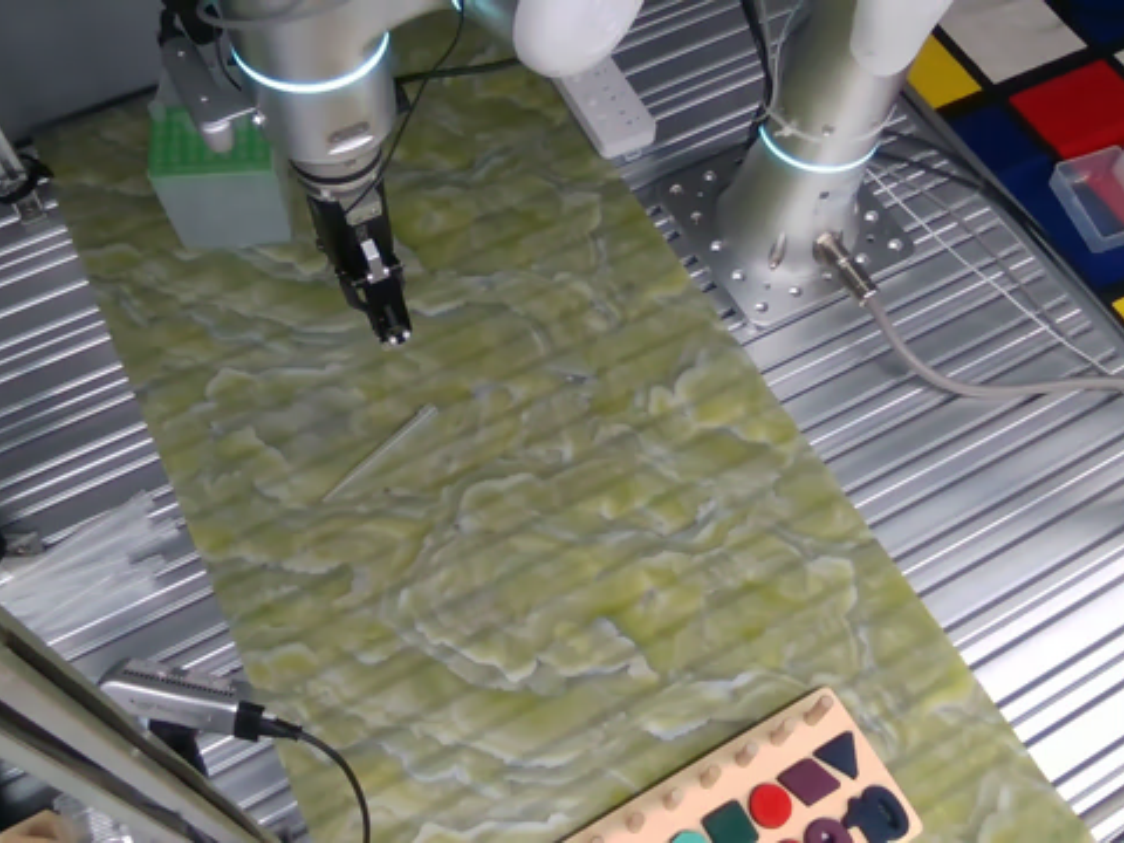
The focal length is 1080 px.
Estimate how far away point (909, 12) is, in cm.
89.8
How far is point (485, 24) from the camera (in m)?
0.651
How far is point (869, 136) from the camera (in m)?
1.050
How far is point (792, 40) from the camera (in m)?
1.002
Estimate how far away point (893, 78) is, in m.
0.984
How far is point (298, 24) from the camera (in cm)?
63.3
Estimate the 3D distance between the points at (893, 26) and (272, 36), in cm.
53.5
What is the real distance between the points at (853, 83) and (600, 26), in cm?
42.1
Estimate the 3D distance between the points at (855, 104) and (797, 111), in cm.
5.6
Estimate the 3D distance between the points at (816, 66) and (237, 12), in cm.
55.4
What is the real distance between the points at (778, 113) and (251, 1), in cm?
58.9
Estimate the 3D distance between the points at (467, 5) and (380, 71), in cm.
9.0
